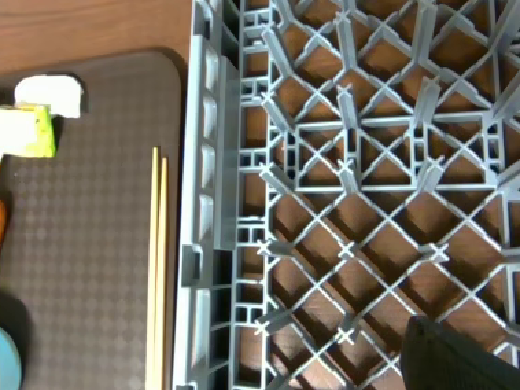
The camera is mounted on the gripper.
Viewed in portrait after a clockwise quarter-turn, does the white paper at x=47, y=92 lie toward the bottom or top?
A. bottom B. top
B.

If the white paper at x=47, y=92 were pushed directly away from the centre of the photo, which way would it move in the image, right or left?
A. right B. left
B.

